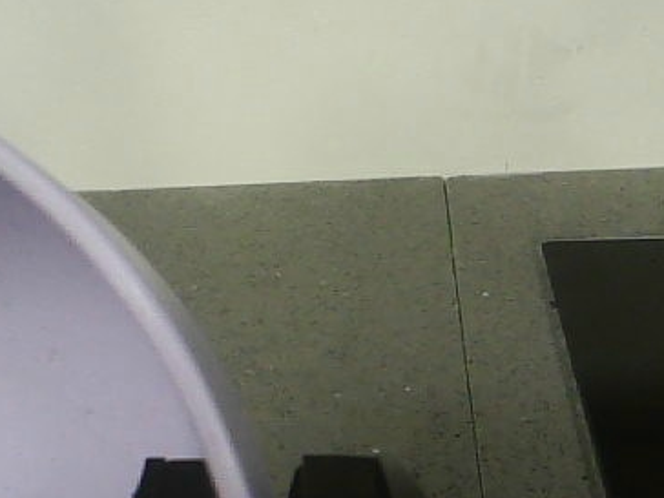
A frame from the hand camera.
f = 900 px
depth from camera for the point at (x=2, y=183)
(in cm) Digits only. 12.6
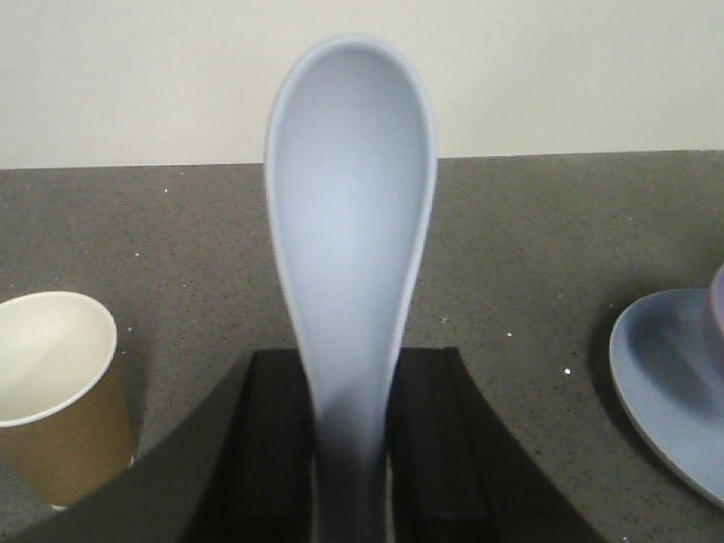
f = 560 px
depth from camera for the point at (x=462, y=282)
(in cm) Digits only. 54.3
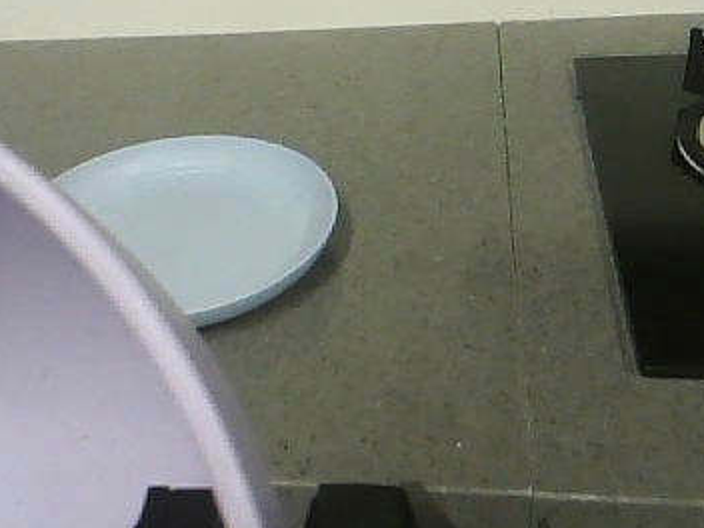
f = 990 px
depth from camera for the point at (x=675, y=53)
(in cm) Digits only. 86.7
